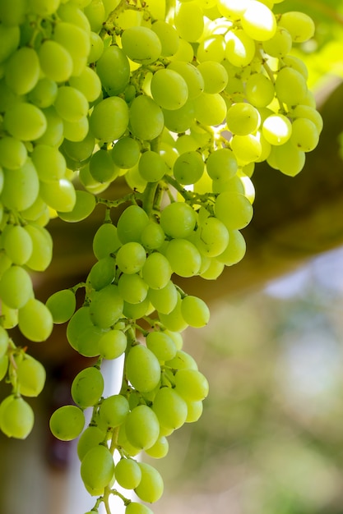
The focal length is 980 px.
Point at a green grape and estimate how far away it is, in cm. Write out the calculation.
Location: (97, 470)
Endpoints: (94, 495), (100, 444)
Span in pixels = sqrt((100 - 94)^2 + (495 - 444)^2) = 51 px
Physical span: about 2.2 cm
Depth = focal length * physical span / span in pixels = 980 * 2.2 / 51 = 42.3 cm
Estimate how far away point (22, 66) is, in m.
0.361
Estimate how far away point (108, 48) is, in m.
0.421
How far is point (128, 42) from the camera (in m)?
0.420
